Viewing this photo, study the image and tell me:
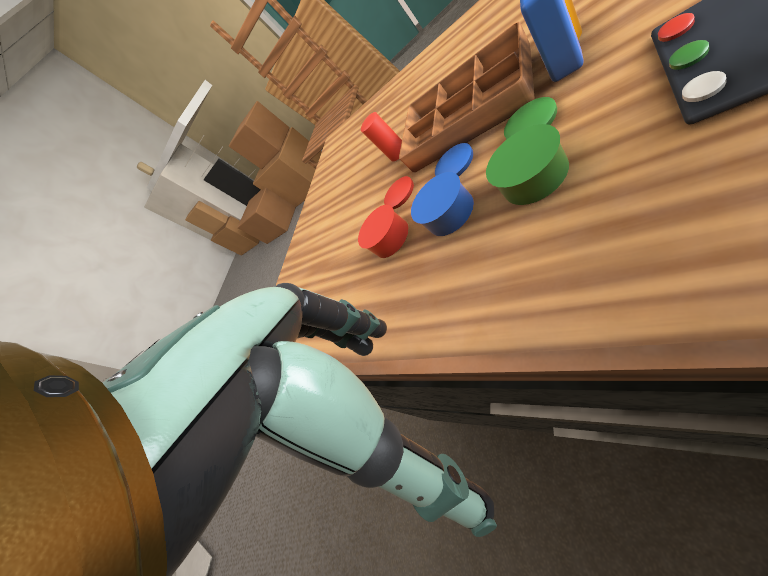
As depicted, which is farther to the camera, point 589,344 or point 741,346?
point 589,344

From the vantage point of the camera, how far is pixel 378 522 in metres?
1.31

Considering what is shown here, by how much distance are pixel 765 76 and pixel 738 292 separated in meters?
0.22

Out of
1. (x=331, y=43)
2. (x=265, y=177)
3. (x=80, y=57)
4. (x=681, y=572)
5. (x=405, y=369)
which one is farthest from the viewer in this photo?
(x=80, y=57)

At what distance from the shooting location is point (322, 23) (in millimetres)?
2078

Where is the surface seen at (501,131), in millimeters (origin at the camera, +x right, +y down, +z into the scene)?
(203, -271, 537)

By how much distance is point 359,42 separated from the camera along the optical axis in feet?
7.03

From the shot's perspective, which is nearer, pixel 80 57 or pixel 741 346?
pixel 741 346

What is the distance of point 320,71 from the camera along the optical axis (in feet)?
7.74

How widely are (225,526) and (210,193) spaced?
3.68m

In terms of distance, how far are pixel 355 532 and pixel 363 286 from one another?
1.31 metres

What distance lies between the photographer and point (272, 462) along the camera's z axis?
6.635ft

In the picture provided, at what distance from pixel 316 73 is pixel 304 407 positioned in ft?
9.49

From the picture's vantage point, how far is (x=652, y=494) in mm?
805

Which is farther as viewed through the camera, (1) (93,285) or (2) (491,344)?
(1) (93,285)

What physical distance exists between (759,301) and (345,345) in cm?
32.2

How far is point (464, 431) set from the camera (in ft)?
4.00

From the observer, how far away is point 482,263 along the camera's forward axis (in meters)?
0.45

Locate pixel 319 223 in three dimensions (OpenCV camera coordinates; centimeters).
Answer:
(-19.6, -19.6, 94.3)

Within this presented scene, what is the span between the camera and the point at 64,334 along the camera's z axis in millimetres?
3604

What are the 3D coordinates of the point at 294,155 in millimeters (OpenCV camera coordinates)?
(-981, -1452, 3402)

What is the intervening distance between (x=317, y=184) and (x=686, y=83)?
0.97 metres

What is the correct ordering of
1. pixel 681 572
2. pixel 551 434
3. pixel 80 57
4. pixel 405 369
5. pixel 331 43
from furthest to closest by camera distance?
pixel 80 57
pixel 331 43
pixel 551 434
pixel 681 572
pixel 405 369
